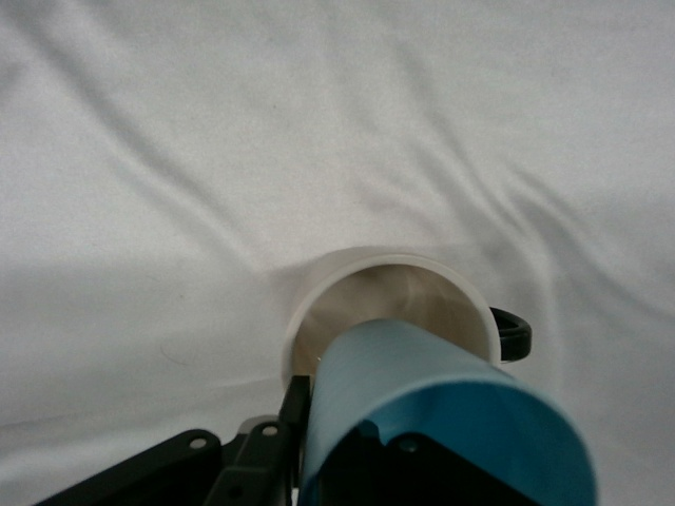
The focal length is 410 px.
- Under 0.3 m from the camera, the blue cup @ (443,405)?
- Yep
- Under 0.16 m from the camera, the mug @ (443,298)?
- Nope
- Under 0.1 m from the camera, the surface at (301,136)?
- Nope
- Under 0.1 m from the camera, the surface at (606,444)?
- Nope
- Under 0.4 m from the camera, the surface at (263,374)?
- Yep
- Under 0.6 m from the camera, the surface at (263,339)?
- Yep
